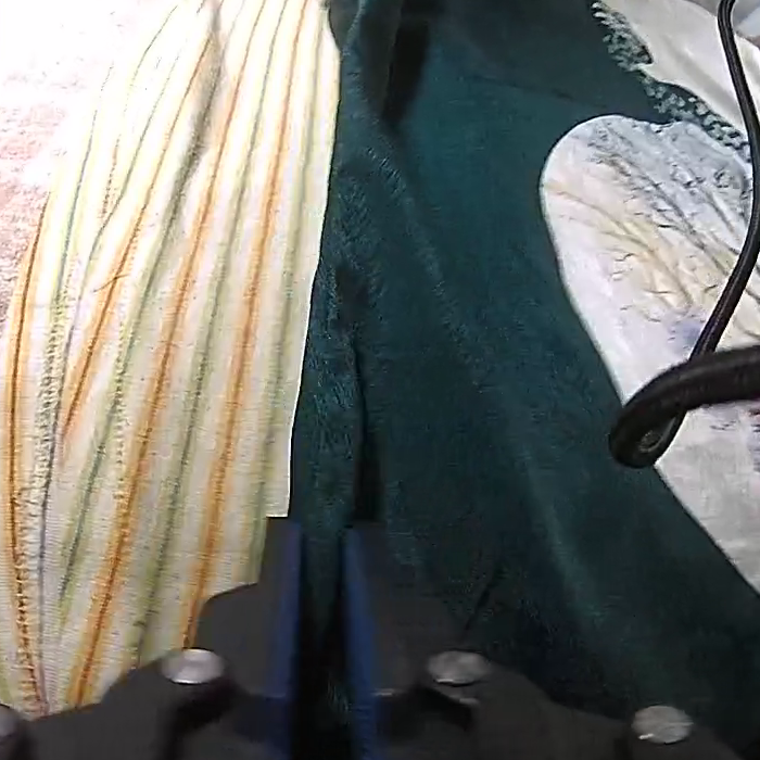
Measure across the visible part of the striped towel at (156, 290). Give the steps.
Physical span ≈ 7.3 cm
Edges: (19, 272), (308, 311)
Span in pixels = √((308 − 19)² + (311 − 272)²) = 292 px
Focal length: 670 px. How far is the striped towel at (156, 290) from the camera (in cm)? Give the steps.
Distance = focal length × physical span ÷ span in pixels = 670 × 7.3 ÷ 292 = 16.8 cm
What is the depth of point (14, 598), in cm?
11.3
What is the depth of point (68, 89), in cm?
19.9
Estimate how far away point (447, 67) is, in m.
0.252
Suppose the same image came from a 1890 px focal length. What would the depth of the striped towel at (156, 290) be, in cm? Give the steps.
Distance = focal length × physical span ÷ span in pixels = 1890 × 7.3 ÷ 292 = 47.2 cm
